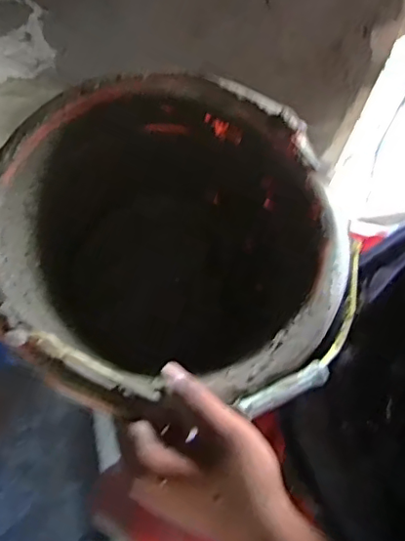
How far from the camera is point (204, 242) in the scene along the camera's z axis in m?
0.627

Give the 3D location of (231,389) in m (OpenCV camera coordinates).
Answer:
(0.020, 0.083, 0.398)

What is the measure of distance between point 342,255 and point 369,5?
15.47 inches

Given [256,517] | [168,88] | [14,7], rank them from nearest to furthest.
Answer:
[256,517] → [168,88] → [14,7]

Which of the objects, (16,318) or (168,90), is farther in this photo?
(168,90)

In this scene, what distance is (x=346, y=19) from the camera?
0.686 metres

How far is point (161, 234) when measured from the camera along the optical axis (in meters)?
0.628

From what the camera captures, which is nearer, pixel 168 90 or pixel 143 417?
pixel 143 417

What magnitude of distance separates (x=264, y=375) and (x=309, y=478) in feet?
0.466

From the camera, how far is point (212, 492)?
13.98 inches

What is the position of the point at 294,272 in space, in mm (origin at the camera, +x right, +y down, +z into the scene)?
(99, 2, 616)

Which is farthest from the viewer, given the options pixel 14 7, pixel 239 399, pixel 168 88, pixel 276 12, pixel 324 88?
pixel 324 88

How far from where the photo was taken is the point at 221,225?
612 millimetres

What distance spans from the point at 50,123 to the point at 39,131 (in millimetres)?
12

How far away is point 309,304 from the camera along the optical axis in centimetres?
42.4

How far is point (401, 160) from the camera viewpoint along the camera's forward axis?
3.998ft

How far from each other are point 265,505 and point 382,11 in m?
0.591

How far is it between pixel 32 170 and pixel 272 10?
1.173ft

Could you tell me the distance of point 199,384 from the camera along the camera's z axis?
0.390 meters

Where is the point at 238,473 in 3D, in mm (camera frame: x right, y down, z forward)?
(23, 129, 362)

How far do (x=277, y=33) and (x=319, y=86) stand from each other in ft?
0.467

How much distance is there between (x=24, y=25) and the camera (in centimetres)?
60.8
